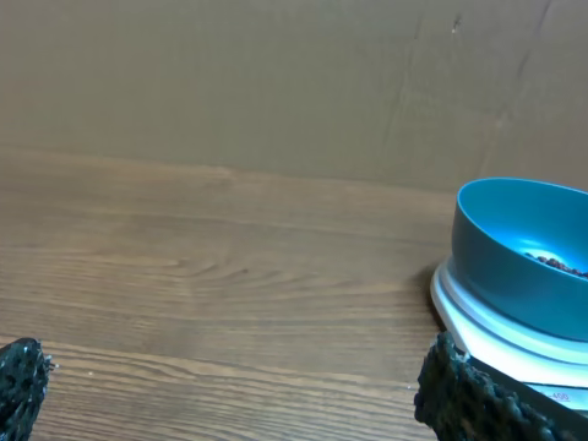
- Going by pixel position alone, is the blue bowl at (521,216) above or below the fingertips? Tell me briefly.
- The blue bowl at (521,216) appears above the fingertips in the image.
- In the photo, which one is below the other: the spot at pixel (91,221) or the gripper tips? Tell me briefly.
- The gripper tips appear below the spot at pixel (91,221) in the photo.
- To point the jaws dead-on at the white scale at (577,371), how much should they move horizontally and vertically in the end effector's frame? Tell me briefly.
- Move the gripper 24 centimeters right and 15 centimeters down.
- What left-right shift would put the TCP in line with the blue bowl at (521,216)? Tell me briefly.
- Should be 28 centimeters right.
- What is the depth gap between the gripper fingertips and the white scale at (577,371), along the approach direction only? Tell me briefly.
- It's 14 centimeters.
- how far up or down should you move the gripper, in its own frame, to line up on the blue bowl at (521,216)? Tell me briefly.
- Go 9 centimeters down.
